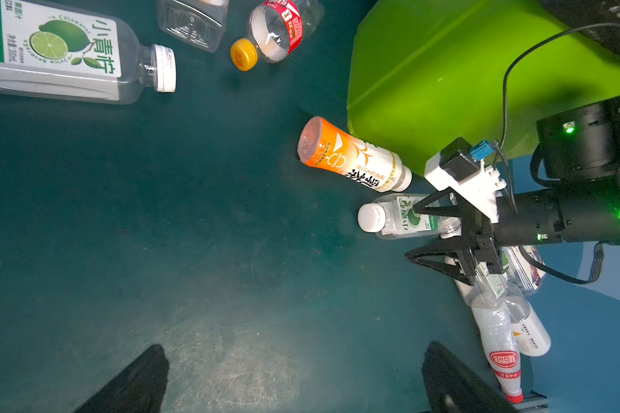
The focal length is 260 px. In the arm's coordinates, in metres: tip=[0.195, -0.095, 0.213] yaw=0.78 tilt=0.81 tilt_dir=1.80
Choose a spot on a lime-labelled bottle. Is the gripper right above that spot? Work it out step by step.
Lime-labelled bottle: pixel (15, 44)
Going straight down, the gripper lands at: (197, 291)
Offset right in the image ≈ -0.151 m
Offset up in the image ≈ 0.182 m
Image right, in the arm's axes = (cos(yaw), sin(yaw)) = (cos(0.78), sin(0.78)) = (0.711, 0.703)
Image up, in the arm's axes = (-sin(yaw), cos(yaw)) = (-0.703, 0.711)
Move = offset right · image right + offset up · image up = -0.151 · (0.711, 0.703) + 0.182 · (-0.703, 0.711) = (-0.235, 0.023) m
Goal = tip + move = (0.195, -0.095) + (-0.235, 0.023) = (-0.040, -0.072) m
Distance to move = √((-0.235)² + 0.023²) = 0.236 m
Lined up (within 0.02 m)? 0.236 ≥ 0.02, so no
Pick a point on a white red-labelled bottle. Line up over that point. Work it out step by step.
White red-labelled bottle: pixel (283, 20)
Going straight down, the gripper lands at: (197, 291)
Offset right in the image ≈ 0.066 m
Offset up in the image ≈ 0.290 m
Image right, in the arm's axes = (cos(yaw), sin(yaw)) = (cos(0.78), sin(0.78)) = (0.711, 0.703)
Image up, in the arm's axes = (-sin(yaw), cos(yaw)) = (-0.703, 0.711)
Move = offset right · image right + offset up · image up = 0.066 · (0.711, 0.703) + 0.290 · (-0.703, 0.711) = (-0.157, 0.253) m
Goal = tip + move = (0.195, -0.095) + (-0.157, 0.253) = (0.038, 0.158) m
Distance to move = √((-0.157)² + 0.253²) = 0.298 m
Lined up already (within 0.02 m)? 0.298 ≥ 0.02, so no
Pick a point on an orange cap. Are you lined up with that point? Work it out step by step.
Orange cap: pixel (244, 57)
Going straight down, the gripper lands at: (197, 291)
Offset right in the image ≈ 0.028 m
Offset up in the image ≈ 0.246 m
Image right, in the arm's axes = (cos(yaw), sin(yaw)) = (cos(0.78), sin(0.78)) = (0.711, 0.703)
Image up, in the arm's axes = (-sin(yaw), cos(yaw)) = (-0.703, 0.711)
Move = offset right · image right + offset up · image up = 0.028 · (0.711, 0.703) + 0.246 · (-0.703, 0.711) = (-0.153, 0.195) m
Goal = tip + move = (0.195, -0.095) + (-0.153, 0.195) = (0.042, 0.100) m
Distance to move = √((-0.153)² + 0.195²) = 0.248 m
Lined up (within 0.02 m)? 0.248 ≥ 0.02, so no
